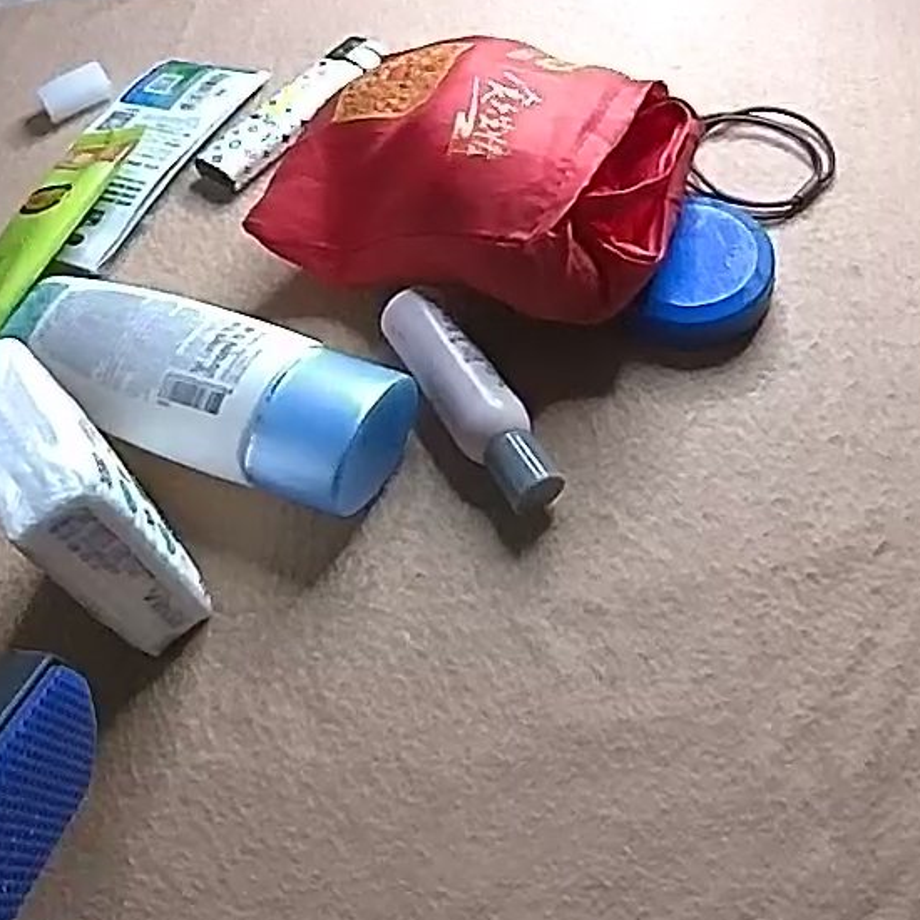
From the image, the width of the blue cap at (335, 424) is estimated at 3.8 cm.
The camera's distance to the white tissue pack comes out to 19.5 cm.
